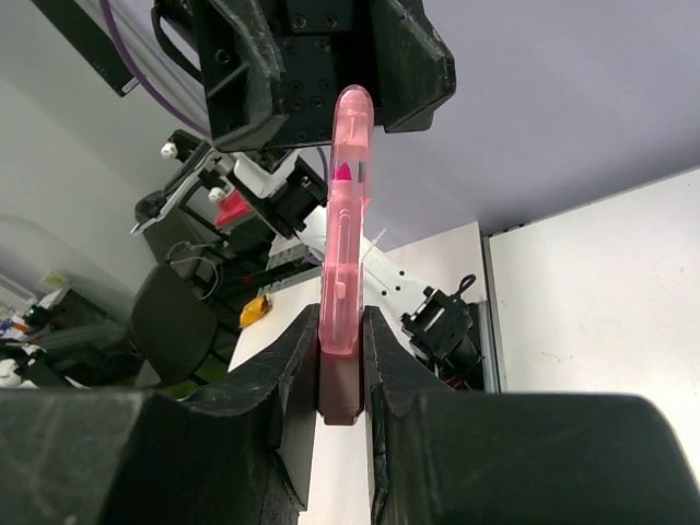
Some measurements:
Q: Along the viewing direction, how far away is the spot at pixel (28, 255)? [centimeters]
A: 242 cm
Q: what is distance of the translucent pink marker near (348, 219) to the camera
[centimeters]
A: 13 cm
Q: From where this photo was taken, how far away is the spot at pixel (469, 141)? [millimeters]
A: 710 mm
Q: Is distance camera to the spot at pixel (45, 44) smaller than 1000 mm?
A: no
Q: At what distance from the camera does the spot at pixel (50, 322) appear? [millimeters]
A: 2282 mm
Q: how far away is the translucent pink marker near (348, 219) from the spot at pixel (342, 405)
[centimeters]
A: 5 cm
